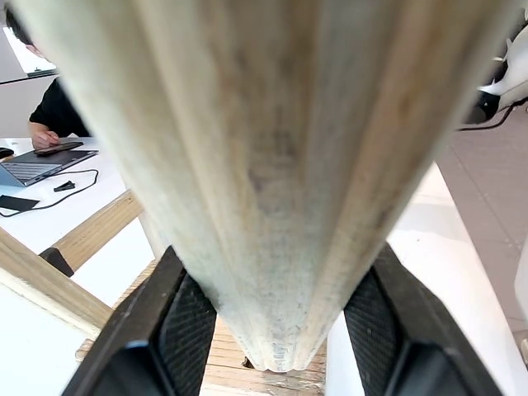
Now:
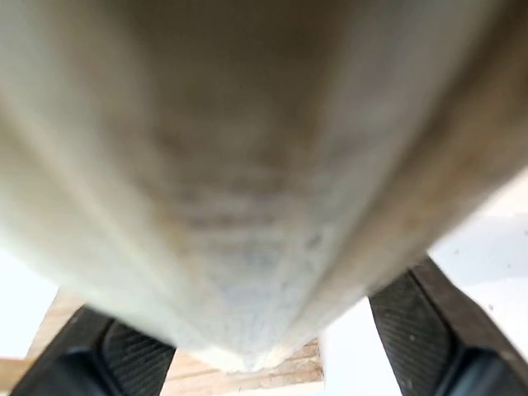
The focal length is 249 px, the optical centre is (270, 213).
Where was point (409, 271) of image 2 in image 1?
on the gripper
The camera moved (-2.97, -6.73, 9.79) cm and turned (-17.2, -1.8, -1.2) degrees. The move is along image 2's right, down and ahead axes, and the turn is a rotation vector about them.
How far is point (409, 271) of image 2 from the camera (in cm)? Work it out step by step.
Match in image 1: it moves with the camera, so can't triangulate
Depth ~ 5.4 cm
